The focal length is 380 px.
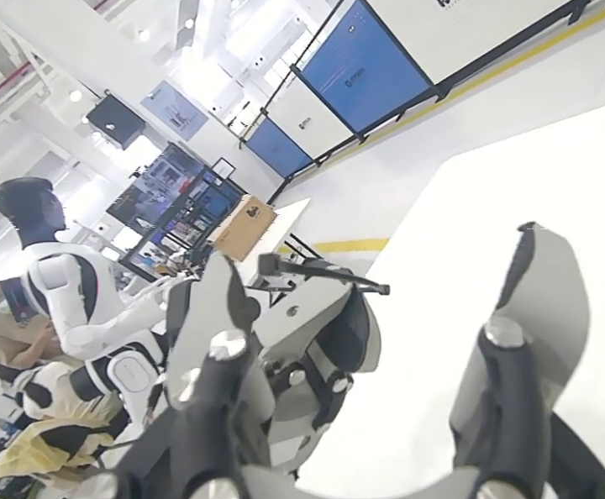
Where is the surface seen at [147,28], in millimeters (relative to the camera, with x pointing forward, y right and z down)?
(5279, -1834, -2791)

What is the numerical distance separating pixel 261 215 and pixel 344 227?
3.845ft

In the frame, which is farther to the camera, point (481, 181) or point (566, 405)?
point (481, 181)

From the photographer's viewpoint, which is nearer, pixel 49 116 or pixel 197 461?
pixel 197 461

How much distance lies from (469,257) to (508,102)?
2073mm

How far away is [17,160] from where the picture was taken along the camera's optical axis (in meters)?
5.149

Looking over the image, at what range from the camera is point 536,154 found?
0.445m

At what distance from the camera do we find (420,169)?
2.473 m

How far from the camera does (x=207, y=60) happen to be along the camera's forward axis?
5.640 metres

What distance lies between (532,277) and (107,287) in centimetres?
133.2

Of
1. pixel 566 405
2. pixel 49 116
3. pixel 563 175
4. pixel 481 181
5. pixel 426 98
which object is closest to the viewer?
pixel 566 405

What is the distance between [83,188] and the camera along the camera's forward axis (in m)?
5.328

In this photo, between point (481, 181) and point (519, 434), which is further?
point (481, 181)

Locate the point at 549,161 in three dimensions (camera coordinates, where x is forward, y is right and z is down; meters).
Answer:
(0.415, 0.314, -0.113)

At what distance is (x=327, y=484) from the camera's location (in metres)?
0.408

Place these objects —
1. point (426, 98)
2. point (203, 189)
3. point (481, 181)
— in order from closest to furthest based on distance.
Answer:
point (481, 181), point (426, 98), point (203, 189)

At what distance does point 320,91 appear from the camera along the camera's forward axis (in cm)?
385.2

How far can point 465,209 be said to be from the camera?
51.2 cm

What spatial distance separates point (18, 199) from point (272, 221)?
3.024ft

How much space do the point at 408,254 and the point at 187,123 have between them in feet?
15.099

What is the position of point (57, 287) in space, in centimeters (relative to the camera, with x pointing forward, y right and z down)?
(121.4, -63.7, 10.3)

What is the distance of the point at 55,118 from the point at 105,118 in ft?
3.583

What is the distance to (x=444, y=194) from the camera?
0.591m
